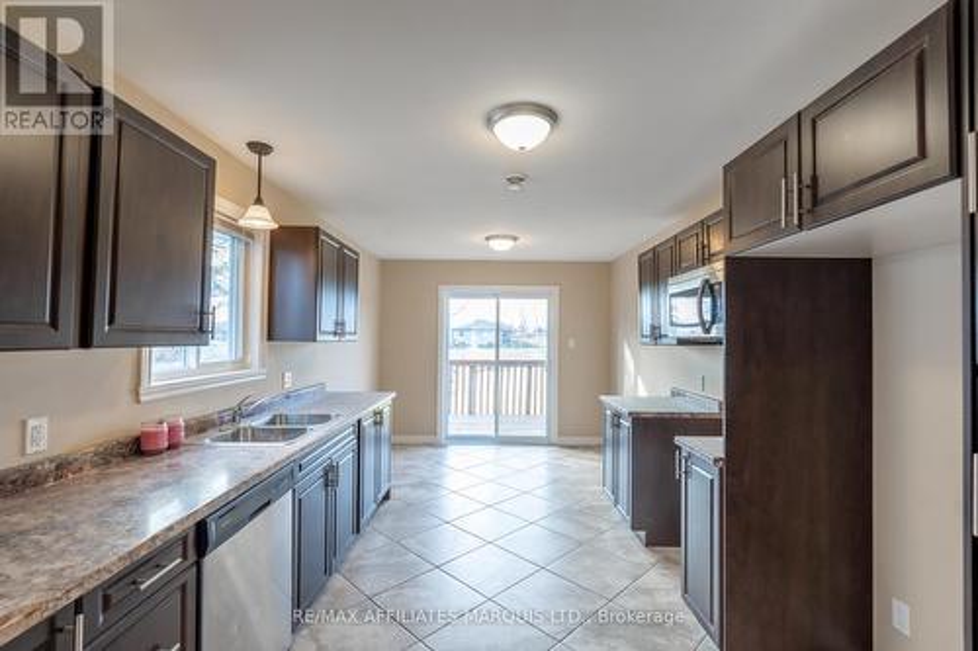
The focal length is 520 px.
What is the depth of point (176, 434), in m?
2.35
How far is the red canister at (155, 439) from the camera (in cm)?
220.3
